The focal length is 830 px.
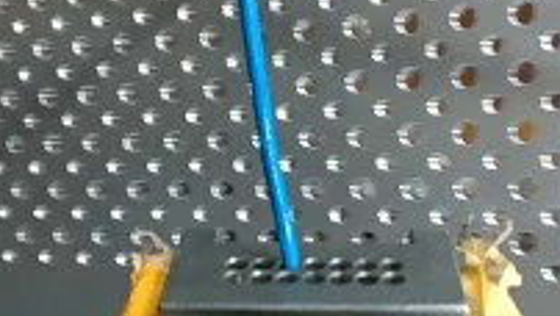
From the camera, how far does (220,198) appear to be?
340 millimetres

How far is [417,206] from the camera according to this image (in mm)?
309

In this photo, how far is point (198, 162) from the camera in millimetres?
345

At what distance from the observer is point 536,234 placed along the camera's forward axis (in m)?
0.293

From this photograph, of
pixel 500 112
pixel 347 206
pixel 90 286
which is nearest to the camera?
pixel 500 112

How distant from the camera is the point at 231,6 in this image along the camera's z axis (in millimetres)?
330

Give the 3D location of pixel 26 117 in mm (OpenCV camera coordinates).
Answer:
(-111, -17, 373)

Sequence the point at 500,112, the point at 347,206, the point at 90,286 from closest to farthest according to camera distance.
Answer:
1. the point at 500,112
2. the point at 347,206
3. the point at 90,286

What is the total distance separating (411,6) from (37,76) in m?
0.166

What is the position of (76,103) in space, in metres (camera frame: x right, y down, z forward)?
(-0.087, -0.023, 0.362)

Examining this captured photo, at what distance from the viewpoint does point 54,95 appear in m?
0.369

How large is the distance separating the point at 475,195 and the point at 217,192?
106 mm

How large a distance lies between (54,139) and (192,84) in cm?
7.4

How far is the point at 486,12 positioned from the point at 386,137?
5.6cm

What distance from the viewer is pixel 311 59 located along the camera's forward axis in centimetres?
32.0

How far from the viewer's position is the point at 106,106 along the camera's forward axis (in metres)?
0.357

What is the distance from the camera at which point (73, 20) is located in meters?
0.359

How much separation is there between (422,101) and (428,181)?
0.097ft

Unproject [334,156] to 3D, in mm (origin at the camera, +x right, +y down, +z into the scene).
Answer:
(21, -1, 320)

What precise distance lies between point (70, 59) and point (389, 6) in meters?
0.140

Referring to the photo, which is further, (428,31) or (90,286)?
(90,286)

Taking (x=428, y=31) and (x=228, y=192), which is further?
(x=228, y=192)
